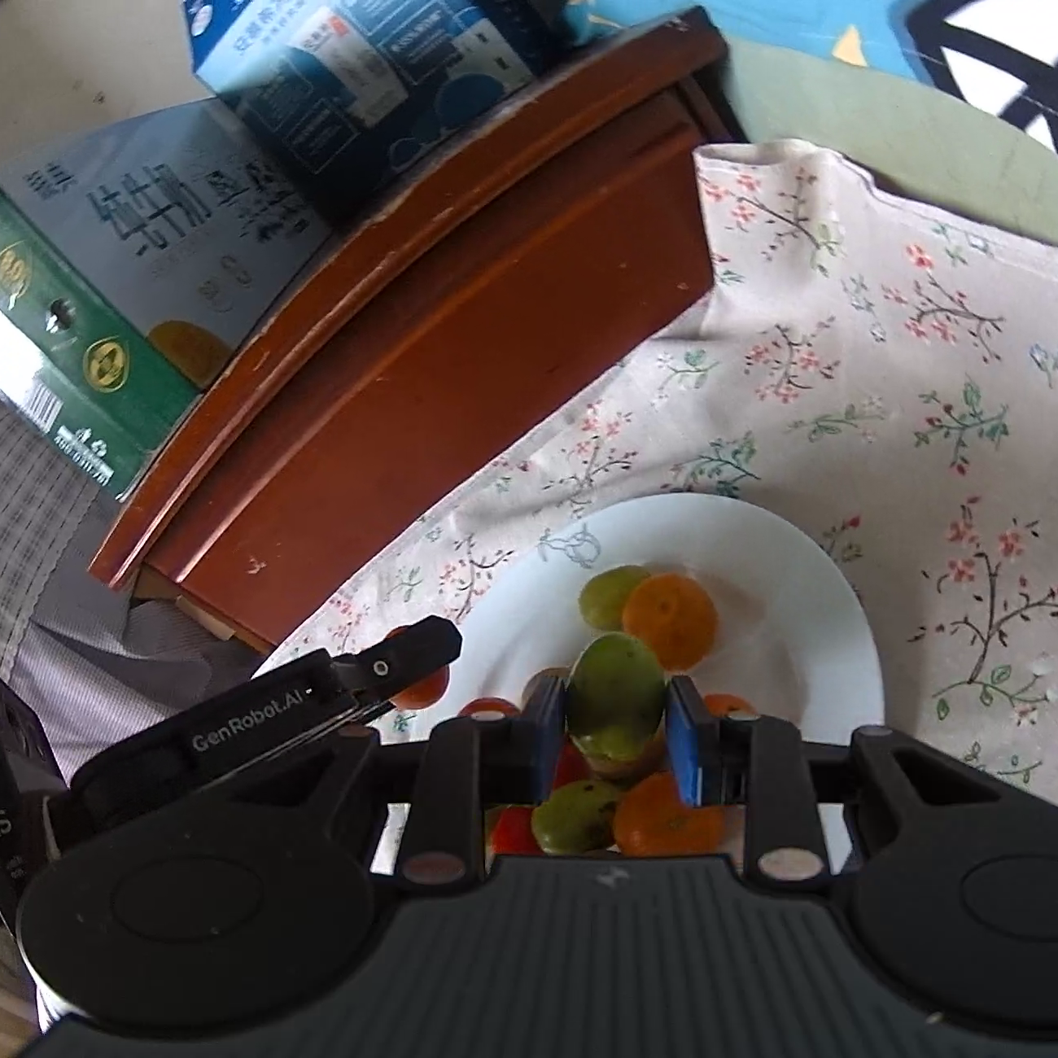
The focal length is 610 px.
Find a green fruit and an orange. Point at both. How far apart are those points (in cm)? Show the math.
Green fruit: pixel (603, 596), depth ≈ 23.3 cm
Orange: pixel (671, 611), depth ≈ 20.4 cm
Gap in the image plane ≈ 2.3 cm
Depth gap = 23.3 − 20.4 = 2.9 cm
Total distance = √(gap in the image plane² + depth gap²) = √(2.3² + 2.9²) = 3.7 cm
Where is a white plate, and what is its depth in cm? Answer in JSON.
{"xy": [793, 648], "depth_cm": 19.4}
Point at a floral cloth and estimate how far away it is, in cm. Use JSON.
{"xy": [1028, 456], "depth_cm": 18.0}
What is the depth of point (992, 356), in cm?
18.0
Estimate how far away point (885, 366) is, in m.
0.241
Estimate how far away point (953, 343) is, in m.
0.197
